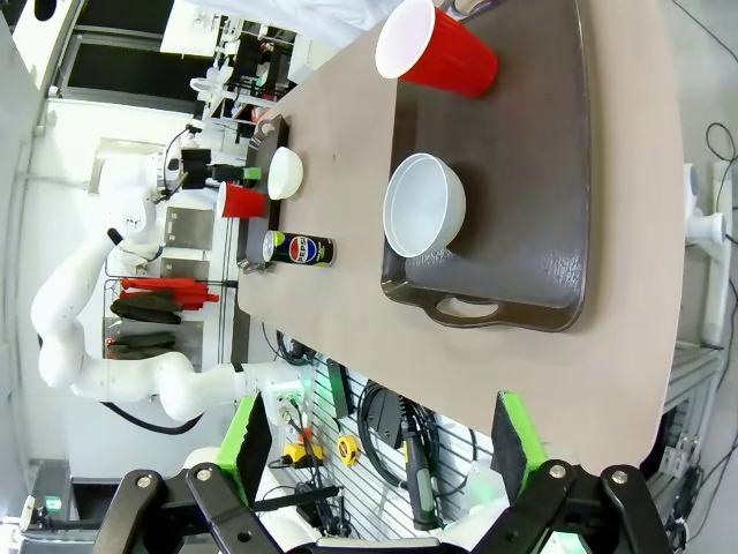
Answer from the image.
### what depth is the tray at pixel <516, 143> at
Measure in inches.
15.4 in

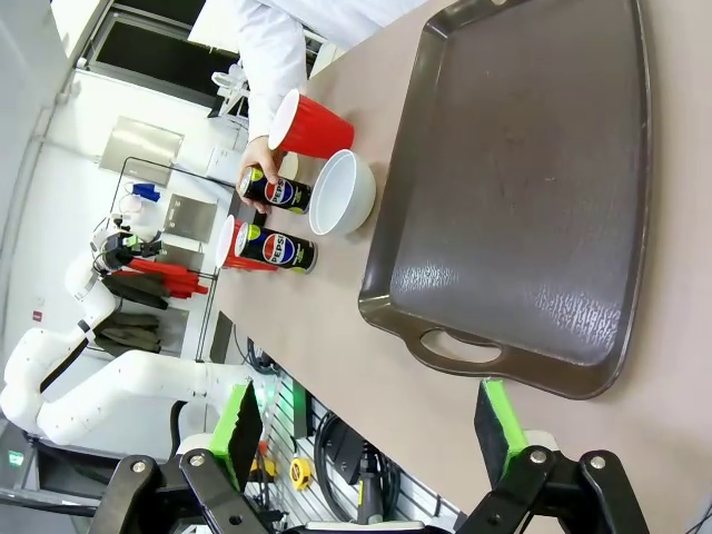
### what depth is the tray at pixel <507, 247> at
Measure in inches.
12.2 in

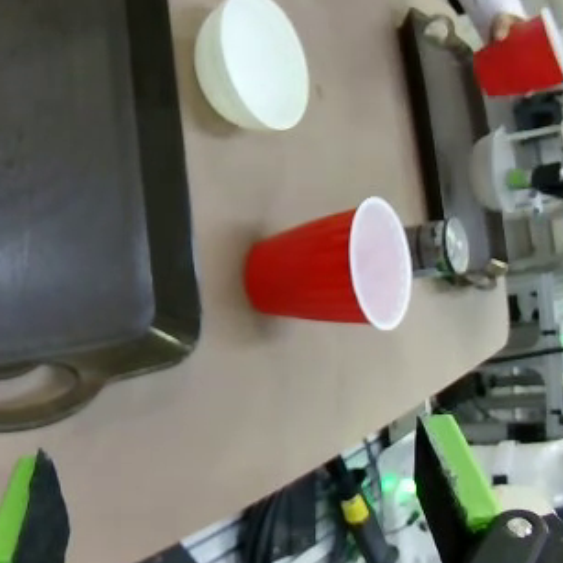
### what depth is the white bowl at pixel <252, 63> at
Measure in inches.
19.3 in

